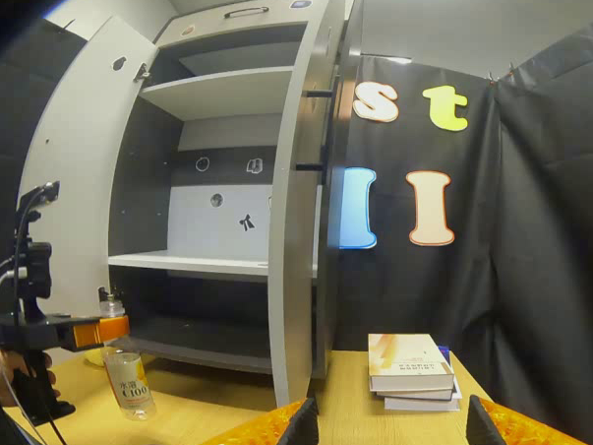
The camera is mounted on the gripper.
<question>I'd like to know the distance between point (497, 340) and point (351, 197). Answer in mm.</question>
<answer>791 mm</answer>
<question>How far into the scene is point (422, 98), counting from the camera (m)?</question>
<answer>1.165 m</answer>
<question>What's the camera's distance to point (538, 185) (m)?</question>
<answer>0.805 m</answer>
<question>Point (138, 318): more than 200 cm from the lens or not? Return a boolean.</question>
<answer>false</answer>
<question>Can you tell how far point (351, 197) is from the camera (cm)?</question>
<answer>96.4 cm</answer>
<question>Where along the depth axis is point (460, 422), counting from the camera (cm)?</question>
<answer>43.6 cm</answer>
